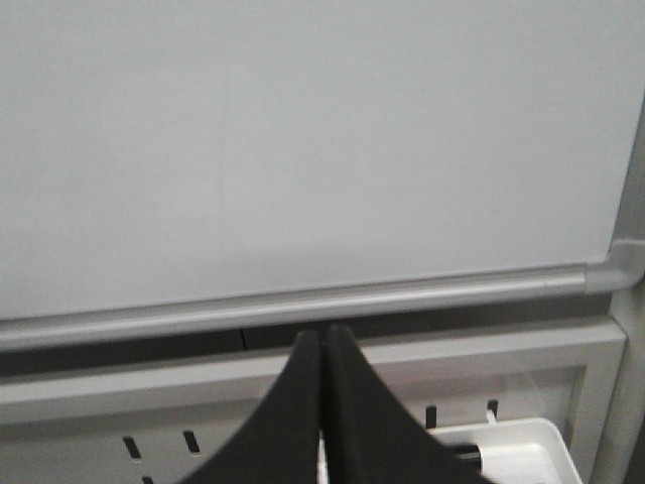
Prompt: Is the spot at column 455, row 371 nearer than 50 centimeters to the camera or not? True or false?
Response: True.

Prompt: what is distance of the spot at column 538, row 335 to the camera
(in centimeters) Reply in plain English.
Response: The spot at column 538, row 335 is at a depth of 29.4 centimeters.

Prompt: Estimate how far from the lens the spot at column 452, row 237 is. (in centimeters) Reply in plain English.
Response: In camera coordinates, the spot at column 452, row 237 has a depth of 25.5 centimeters.

